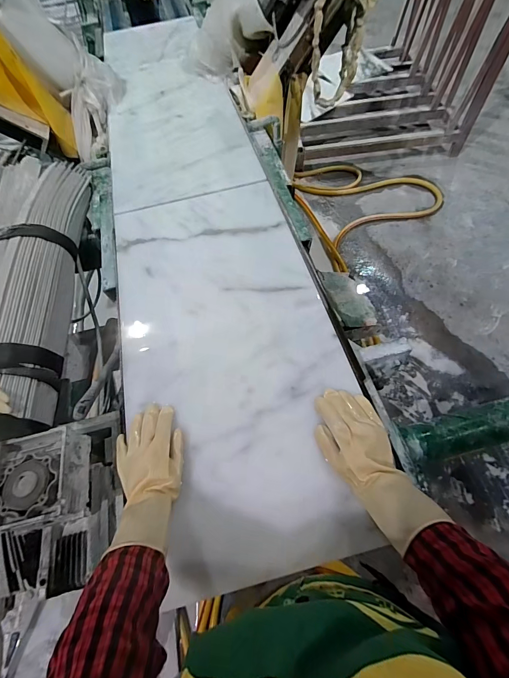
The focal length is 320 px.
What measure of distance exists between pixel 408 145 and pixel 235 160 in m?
1.67

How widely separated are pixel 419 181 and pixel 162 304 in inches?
77.65

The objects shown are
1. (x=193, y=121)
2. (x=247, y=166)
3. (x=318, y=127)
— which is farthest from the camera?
(x=318, y=127)

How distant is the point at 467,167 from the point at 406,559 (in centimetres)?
236.9

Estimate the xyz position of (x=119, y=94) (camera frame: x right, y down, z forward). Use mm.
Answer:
(-512, -925, 1196)

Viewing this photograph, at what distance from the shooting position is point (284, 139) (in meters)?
1.26

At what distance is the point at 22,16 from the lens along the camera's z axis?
3.219 ft

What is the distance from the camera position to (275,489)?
533 mm

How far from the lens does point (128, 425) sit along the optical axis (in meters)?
0.60

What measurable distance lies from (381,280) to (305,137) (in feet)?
4.20

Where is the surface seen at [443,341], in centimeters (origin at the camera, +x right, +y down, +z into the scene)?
(87.5, 1.4, 148.5)

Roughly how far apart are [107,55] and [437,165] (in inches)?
75.85

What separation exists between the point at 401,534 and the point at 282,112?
1334mm

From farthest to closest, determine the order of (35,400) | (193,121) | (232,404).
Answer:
(193,121), (35,400), (232,404)

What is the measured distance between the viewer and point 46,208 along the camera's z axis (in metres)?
0.96

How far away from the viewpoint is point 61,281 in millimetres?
936

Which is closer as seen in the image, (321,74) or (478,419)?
(478,419)

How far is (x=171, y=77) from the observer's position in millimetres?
1271

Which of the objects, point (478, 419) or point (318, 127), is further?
point (318, 127)

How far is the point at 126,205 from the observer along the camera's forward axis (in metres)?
0.92

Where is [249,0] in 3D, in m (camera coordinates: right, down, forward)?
(-0.018, -1.093, 1.025)

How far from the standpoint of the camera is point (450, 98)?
1.99 m

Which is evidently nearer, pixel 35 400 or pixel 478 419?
pixel 478 419
